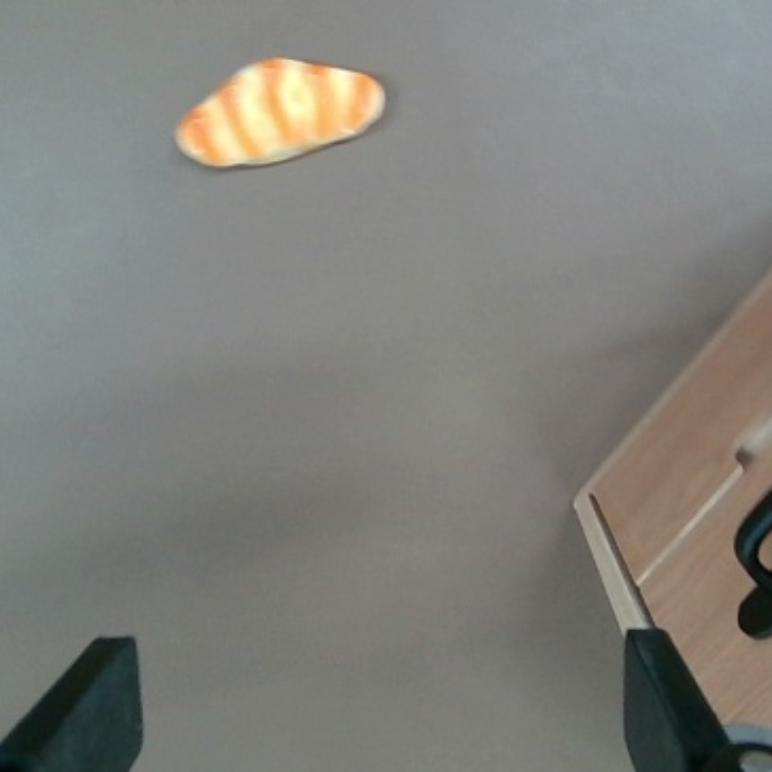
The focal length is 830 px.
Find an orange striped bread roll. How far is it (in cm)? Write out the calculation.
Position in the image: (277, 109)
Opposite edges: (177, 142), (372, 77)
Size in pixels = sqrt((372 - 177)**2 + (142 - 77)**2) = 206 px
Actual size ~ 13.5 cm
Distance = focal length * actual size / size in pixels = 830 * 13.5 / 206 = 54.4 cm
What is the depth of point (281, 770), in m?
0.665
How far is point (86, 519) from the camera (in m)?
0.624
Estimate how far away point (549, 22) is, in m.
0.550
